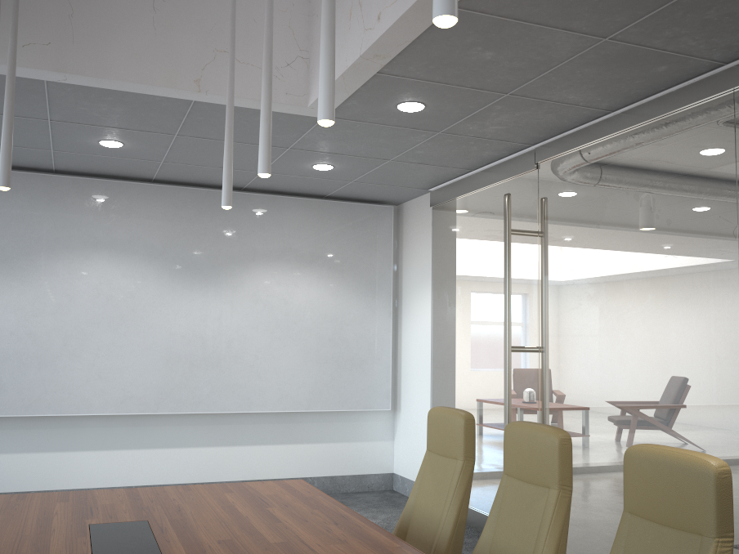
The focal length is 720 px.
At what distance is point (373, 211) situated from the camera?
8.78 m

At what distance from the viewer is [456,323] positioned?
753cm

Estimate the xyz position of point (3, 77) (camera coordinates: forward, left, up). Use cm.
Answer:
(484, 247, 135)

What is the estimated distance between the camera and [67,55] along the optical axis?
4736 mm

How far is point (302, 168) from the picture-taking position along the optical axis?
7.29 meters

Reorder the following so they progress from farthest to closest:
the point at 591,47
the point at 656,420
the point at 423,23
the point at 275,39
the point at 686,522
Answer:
the point at 275,39 → the point at 656,420 → the point at 591,47 → the point at 423,23 → the point at 686,522

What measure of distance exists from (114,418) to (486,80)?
5.30 m

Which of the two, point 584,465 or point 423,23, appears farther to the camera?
point 584,465

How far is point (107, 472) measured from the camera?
24.9 feet

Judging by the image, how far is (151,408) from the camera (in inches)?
300

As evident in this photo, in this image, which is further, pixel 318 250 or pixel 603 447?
pixel 318 250

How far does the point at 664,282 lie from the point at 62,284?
568 cm

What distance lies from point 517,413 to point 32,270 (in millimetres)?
4973

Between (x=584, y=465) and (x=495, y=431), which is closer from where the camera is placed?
(x=584, y=465)

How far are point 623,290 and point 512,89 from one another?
166 centimetres

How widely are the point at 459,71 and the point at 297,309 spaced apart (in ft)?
14.0

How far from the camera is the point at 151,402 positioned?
25.0 feet

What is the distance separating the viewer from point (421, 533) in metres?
3.92

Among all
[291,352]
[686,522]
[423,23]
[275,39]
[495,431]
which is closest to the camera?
[686,522]

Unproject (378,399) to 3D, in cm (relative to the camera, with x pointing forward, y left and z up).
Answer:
(860, -10, -146)

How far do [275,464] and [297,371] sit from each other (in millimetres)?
1104

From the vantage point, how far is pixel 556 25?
4.00 m

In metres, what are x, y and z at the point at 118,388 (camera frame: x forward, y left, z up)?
(7.50, 2.63, -1.17)
